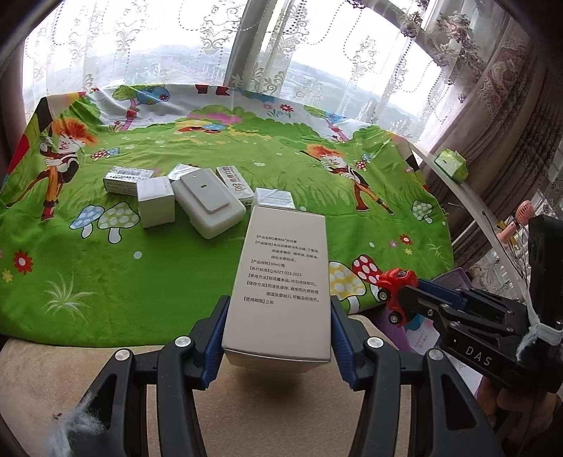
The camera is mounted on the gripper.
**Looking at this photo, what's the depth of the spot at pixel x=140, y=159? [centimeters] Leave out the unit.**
29.0

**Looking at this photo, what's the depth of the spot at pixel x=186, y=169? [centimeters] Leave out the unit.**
25.0

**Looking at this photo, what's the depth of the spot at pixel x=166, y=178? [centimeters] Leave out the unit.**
21.9

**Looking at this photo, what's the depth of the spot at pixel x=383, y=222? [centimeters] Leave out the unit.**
36.8

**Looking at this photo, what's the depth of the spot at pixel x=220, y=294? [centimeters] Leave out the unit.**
19.8

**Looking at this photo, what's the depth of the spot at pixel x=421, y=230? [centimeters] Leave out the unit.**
37.8

